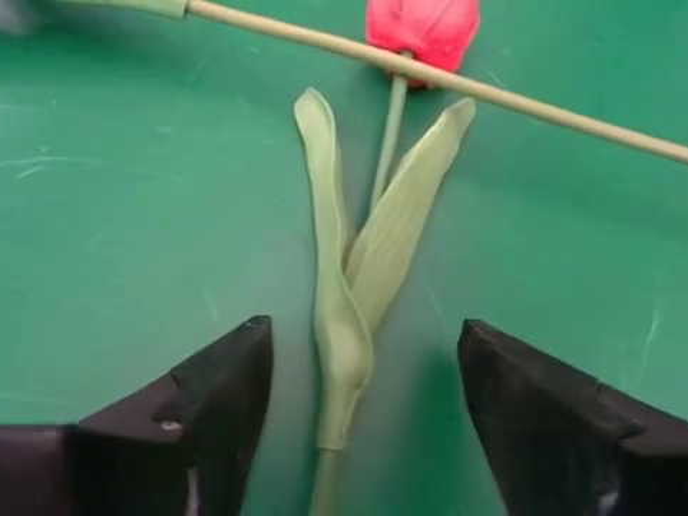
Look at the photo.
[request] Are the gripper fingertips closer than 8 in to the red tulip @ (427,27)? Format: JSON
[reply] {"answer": true}
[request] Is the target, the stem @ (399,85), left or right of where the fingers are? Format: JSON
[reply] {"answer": "right"}
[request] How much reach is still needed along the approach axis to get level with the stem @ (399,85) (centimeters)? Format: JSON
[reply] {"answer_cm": 4.7}
